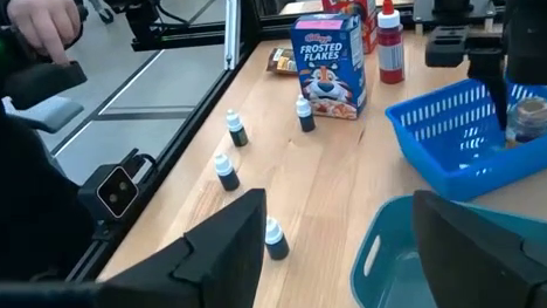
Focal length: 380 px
Query: Would shoving the teal tray located at (394,298) leftward bring it closer to the middle of the picture?
[1] no [2] yes
Result: [2]
Query: With x increasing rightward, is the step dx from the image centre to the blue basket located at (445,125) positive?
[1] no [2] yes
Result: [2]
Query: Does the part of the blue basket located at (445,125) fall inside the left half of the frame?
[1] yes [2] no
Result: [2]
